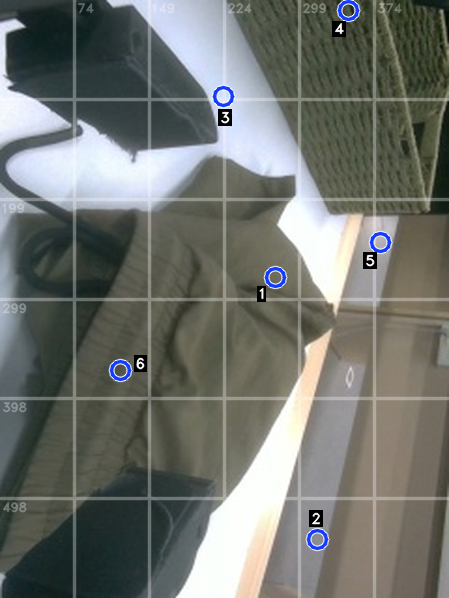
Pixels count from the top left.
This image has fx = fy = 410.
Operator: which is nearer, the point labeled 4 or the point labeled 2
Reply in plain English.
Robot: The point labeled 4 is the nearer one.
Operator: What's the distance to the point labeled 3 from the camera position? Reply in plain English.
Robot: Roughly 13.4 inches from the viewpoint.
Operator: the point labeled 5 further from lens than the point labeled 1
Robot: yes
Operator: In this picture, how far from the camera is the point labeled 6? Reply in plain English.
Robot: About 8.0 inches.
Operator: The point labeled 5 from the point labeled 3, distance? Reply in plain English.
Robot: 81.0 inches
